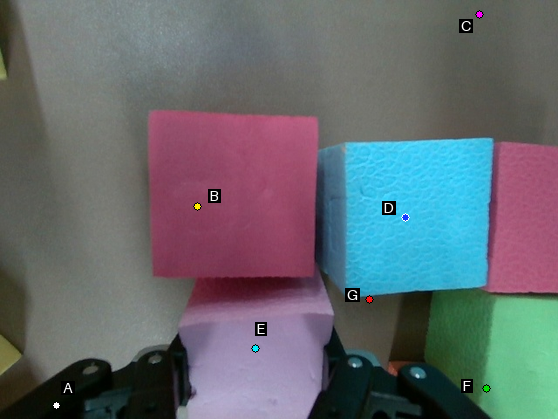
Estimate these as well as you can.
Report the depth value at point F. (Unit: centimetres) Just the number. 14.1
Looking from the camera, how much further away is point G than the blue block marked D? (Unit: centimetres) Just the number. 6.9
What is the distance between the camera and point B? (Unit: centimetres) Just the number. 11.8
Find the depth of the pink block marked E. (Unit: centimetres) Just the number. 12.4
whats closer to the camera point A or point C point A
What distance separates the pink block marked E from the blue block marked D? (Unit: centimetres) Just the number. 7.4
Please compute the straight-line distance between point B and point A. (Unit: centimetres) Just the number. 7.0
